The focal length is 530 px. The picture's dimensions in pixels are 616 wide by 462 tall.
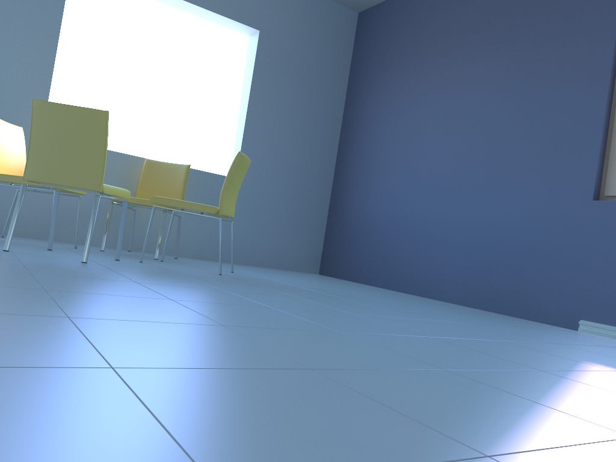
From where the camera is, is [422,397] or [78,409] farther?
[422,397]

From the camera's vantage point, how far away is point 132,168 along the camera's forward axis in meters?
4.00

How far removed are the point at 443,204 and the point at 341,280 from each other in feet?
3.70

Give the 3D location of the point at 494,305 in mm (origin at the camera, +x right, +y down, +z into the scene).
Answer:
(1163, 464, 3332)

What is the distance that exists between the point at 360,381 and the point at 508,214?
8.86 feet

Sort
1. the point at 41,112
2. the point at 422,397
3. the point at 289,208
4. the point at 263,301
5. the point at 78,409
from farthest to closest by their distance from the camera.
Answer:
1. the point at 289,208
2. the point at 41,112
3. the point at 263,301
4. the point at 422,397
5. the point at 78,409

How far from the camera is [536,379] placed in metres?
1.21

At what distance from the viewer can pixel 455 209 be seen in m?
3.71

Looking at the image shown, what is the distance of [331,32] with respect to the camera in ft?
16.1

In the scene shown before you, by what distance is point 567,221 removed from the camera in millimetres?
3010

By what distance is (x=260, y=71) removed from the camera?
4.53m

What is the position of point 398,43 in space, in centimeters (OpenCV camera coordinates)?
(76, -158, 449)

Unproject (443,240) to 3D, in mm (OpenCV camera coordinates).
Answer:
(954, 66, 3753)

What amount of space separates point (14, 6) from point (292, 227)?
2632 mm

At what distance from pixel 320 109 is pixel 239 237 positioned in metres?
1.41

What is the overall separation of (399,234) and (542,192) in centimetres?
121

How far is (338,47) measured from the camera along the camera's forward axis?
16.2 ft

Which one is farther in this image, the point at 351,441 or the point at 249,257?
the point at 249,257

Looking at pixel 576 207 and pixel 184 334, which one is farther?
pixel 576 207

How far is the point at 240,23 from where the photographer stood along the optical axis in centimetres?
441

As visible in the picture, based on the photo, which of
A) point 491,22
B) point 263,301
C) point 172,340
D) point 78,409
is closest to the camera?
point 78,409

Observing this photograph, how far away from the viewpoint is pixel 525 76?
3.39 meters

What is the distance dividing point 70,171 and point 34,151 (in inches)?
7.5
